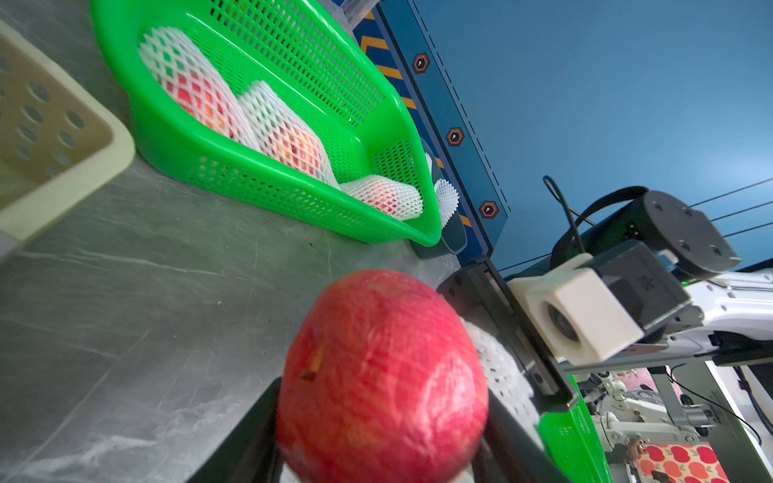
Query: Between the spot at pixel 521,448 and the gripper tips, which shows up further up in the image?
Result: the gripper tips
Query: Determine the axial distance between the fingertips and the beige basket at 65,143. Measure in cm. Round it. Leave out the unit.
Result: 8
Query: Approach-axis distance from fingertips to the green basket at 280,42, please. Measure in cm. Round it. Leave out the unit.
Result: 35
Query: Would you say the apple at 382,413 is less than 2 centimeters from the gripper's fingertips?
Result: no
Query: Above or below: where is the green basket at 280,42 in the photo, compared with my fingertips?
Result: above
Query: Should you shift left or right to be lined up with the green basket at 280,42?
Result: left
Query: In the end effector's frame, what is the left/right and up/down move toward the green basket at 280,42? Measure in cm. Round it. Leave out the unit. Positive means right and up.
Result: -12, +14
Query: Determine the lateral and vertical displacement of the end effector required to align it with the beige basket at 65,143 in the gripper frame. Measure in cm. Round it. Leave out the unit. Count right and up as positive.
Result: -16, +7
